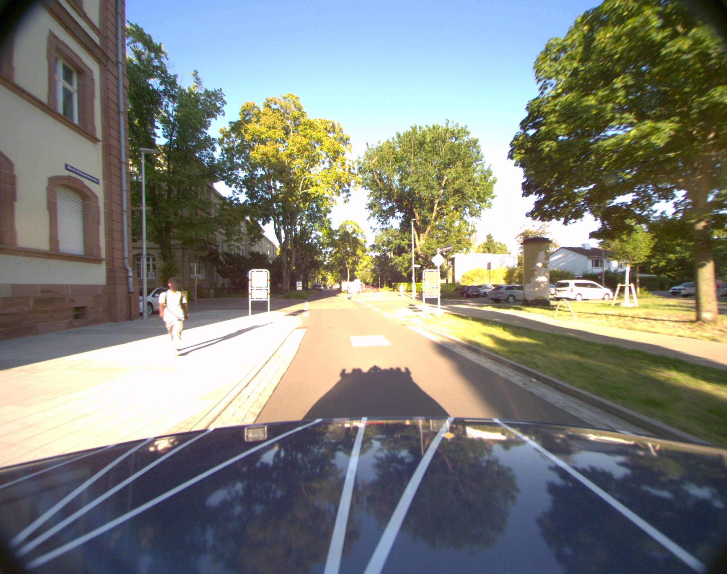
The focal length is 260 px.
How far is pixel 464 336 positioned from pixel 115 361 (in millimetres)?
9029

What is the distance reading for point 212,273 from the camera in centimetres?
3579

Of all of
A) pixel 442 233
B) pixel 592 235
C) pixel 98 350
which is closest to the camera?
pixel 98 350

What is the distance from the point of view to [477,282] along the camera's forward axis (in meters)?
35.7

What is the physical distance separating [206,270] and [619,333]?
129ft

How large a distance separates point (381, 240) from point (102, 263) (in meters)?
34.8

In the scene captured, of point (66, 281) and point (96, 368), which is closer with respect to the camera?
point (96, 368)

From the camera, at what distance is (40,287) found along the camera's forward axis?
291 inches

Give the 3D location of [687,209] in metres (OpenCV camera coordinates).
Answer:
(10.18, -2.52, 8.05)

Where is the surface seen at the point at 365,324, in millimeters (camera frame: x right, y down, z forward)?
(10, 1570, 11741)

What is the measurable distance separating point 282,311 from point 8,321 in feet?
36.4

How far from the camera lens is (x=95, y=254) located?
919 centimetres

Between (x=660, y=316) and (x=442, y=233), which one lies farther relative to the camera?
(x=442, y=233)

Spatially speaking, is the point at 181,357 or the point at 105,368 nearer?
the point at 105,368

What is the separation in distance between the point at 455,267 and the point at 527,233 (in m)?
32.8

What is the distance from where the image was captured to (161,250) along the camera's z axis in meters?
28.8

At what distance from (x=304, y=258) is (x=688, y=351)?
48.6m

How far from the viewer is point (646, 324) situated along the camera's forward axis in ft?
28.9

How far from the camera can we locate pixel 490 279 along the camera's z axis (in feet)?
120

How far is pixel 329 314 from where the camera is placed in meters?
14.7

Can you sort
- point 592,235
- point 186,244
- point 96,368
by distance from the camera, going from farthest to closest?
1. point 186,244
2. point 592,235
3. point 96,368

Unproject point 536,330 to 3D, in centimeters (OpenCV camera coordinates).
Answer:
(579, 136, 863)

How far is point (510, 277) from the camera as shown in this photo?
36693 millimetres
